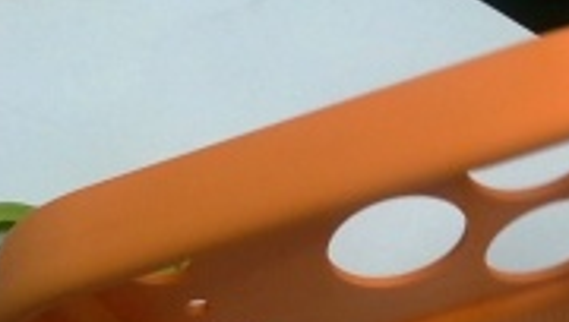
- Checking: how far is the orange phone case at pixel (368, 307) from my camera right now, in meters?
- About 0.095 m from the camera.
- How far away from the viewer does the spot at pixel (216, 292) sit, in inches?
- It's 3.5 in away.
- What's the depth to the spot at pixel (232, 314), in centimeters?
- About 9.2 cm from the camera.
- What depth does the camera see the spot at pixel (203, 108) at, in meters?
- It's roughly 0.314 m from the lens.
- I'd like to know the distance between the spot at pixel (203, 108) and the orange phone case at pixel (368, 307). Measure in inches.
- ~9.0 in
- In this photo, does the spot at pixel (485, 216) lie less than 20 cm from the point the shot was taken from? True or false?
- True
